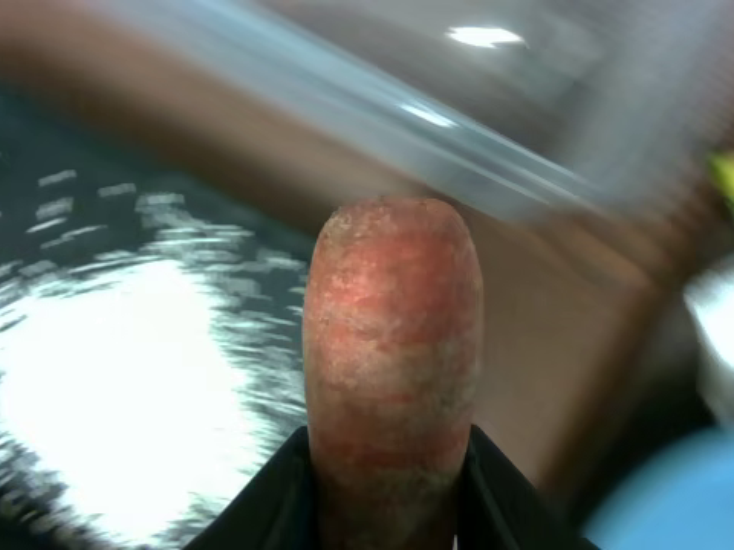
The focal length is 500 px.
Which is the closer of the two, pixel x=438, y=416 or pixel x=392, y=168?
Pixel x=438, y=416
camera to pixel x=381, y=107 distance pls
Roughly is fine.
244mm
How far into the scene is pixel x=650, y=362, counting from the camera? Roughly is fine.
233mm
Distance of pixel x=430, y=459 from the lens? Roughly is fine.
72mm
How far is pixel x=256, y=355 from me, looking through this camera? Roughly is fine.
236mm
